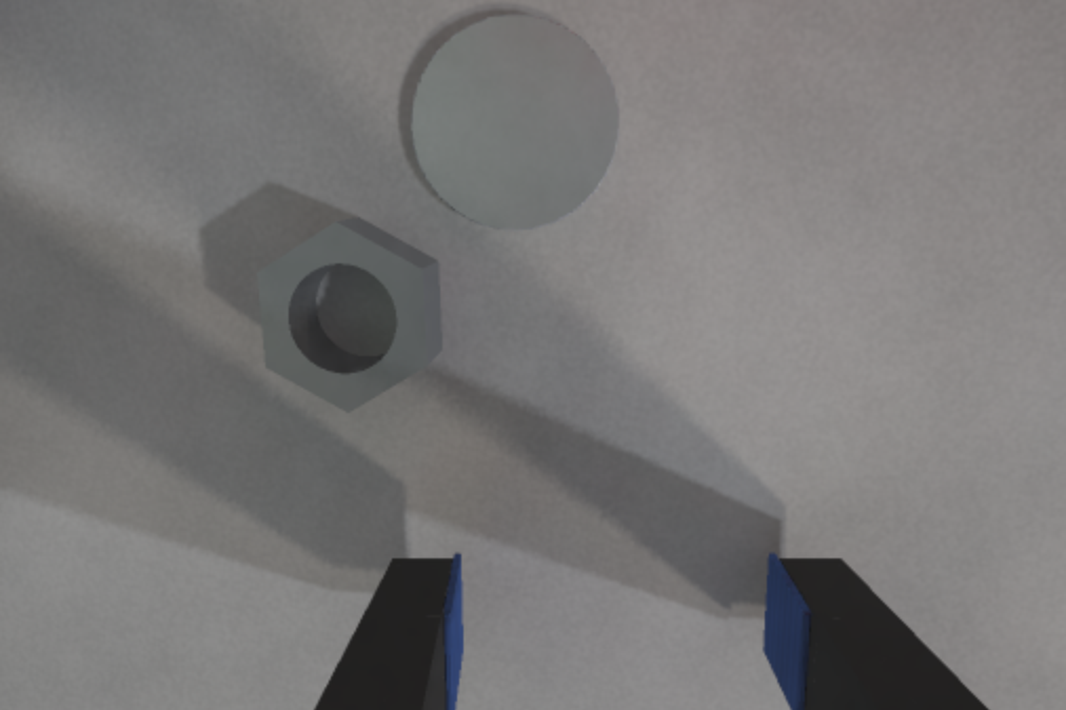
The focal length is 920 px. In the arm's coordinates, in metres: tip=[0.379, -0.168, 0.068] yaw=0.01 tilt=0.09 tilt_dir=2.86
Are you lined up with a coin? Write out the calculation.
Coin: pixel (515, 123)
Where the gripper would land: (613, 579)
Offset right in the picture ≈ -0.012 m
Offset up in the picture ≈ 0.057 m
Picture right, in the arm's axes = (cos(yaw), sin(yaw)) = (cos(0.01), sin(0.01)) = (1.000, 0.010)
Picture up, in the arm's axes = (-sin(yaw), cos(yaw)) = (-0.010, 1.000)
Move = offset right × picture right + offset up × picture up = -0.012 × (1.000, 0.010) + 0.057 × (-0.010, 1.000) = (-0.013, 0.057) m
Goal = tip + move = (0.379, -0.168) + (-0.013, 0.057) = (0.366, -0.111) m
Distance to move = √((-0.013)² + 0.057²) = 0.058 m
Lined up (within 0.02 m)? 0.058 ≥ 0.02, so no
